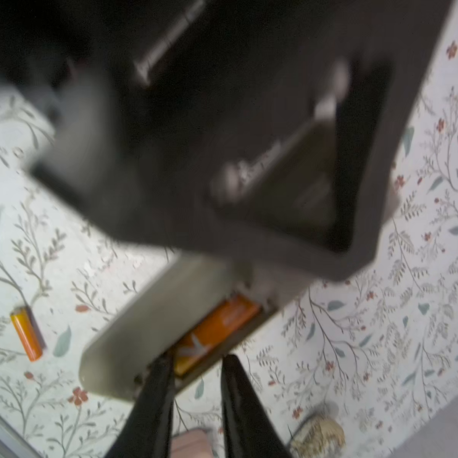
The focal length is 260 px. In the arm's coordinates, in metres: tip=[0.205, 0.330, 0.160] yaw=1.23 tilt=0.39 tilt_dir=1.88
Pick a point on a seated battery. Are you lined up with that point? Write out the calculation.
Seated battery: pixel (215, 329)
Where the gripper would land: (191, 360)
Offset right in the image ≈ 0.008 m
Offset up in the image ≈ 0.013 m
Image right, in the arm's axes = (cos(yaw), sin(yaw)) = (cos(1.23), sin(1.23)) = (0.334, 0.942)
Image up, in the arm's axes = (-sin(yaw), cos(yaw)) = (-0.942, 0.334)
Move = offset right · image right + offset up · image up = 0.008 · (0.334, 0.942) + 0.013 · (-0.942, 0.334) = (-0.010, 0.012) m
Goal = tip + move = (0.205, 0.330) + (-0.010, 0.012) = (0.195, 0.342) m
Length of the move = √((-0.010)² + 0.012²) = 0.016 m
Lined up (within 0.02 m)? 0.016 < 0.02, so yes
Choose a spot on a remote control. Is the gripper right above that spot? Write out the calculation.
Remote control: pixel (151, 317)
Where the gripper would land: (191, 360)
Offset right in the image ≈ -0.016 m
Offset up in the image ≈ 0.023 m
Image right, in the arm's axes = (cos(yaw), sin(yaw)) = (cos(1.23), sin(1.23)) = (0.334, 0.942)
Image up, in the arm's axes = (-sin(yaw), cos(yaw)) = (-0.942, 0.334)
Move = offset right · image right + offset up · image up = -0.016 · (0.334, 0.942) + 0.023 · (-0.942, 0.334) = (-0.027, -0.007) m
Goal = tip + move = (0.205, 0.330) + (-0.027, -0.007) = (0.178, 0.323) m
Length of the move = √((-0.027)² + (-0.007)²) = 0.028 m
Lined up (within 0.02 m)? 0.028 ≥ 0.02, so no
